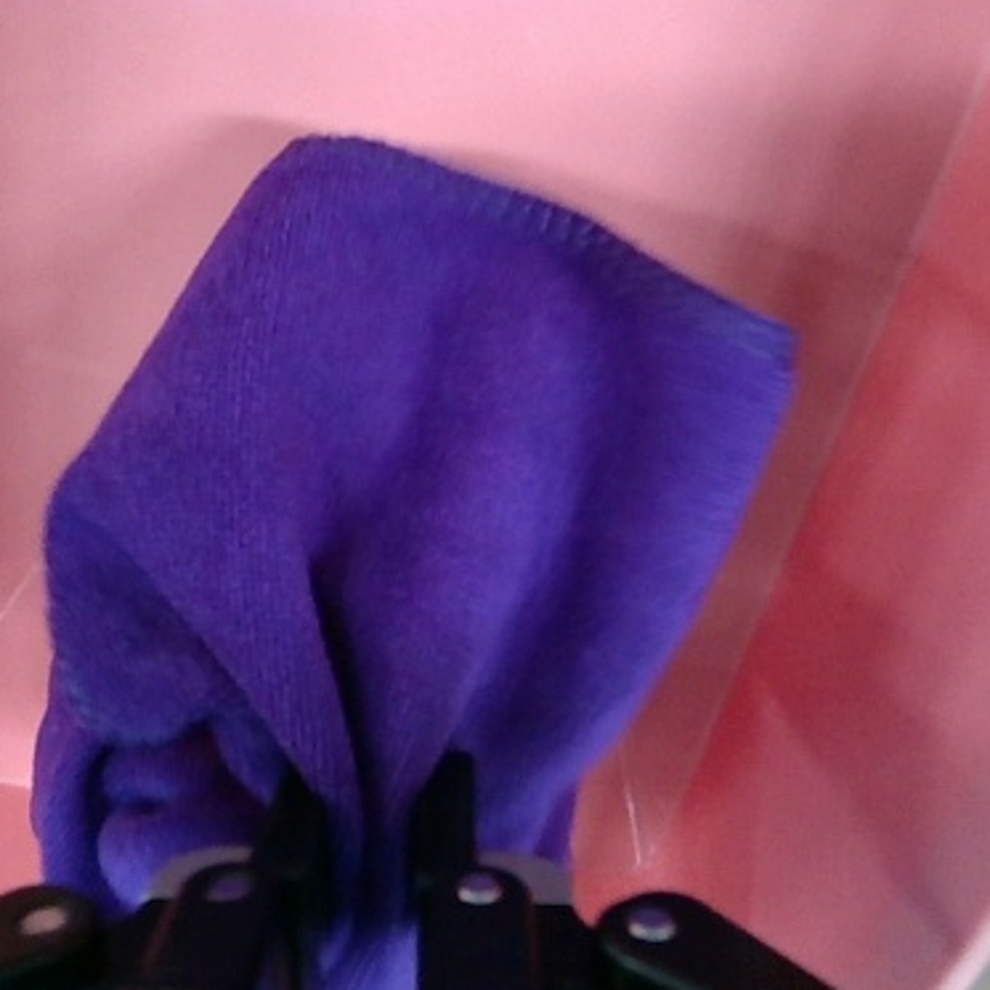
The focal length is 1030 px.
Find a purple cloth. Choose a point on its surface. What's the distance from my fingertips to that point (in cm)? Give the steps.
Where the fingertips would meet: at (387, 813), depth ≈ 16.4 cm
Purple cloth: at (404, 502), depth ≈ 15.0 cm
Ahead = object depth - fingertip depth = 15.0 - 16.4 = -1.4 cm
Right of the fingertips ≈ 0.3 cm
Down from the fingertips ≈ -5.0 cm
Total distance = √(ahead² + right² + down²) = √((-1.4)² + 0.3² + (-5.0)²) = 5.2 cm
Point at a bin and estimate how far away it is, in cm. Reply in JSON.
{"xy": [922, 70], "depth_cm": 19.0}
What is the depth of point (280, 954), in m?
0.121
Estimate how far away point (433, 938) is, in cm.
10.8
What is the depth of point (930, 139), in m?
0.196
